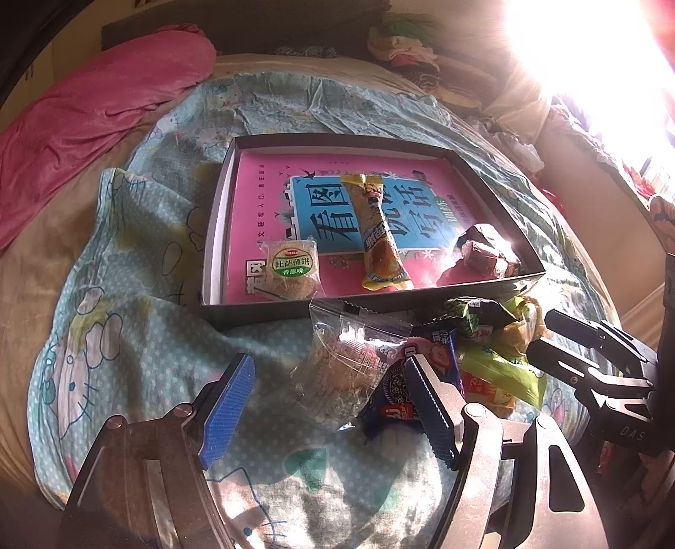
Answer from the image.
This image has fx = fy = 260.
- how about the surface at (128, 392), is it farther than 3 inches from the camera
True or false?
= true
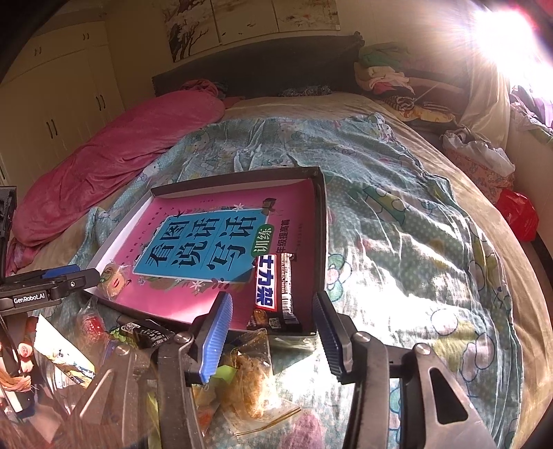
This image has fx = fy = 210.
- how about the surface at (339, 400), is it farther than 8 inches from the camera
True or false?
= false
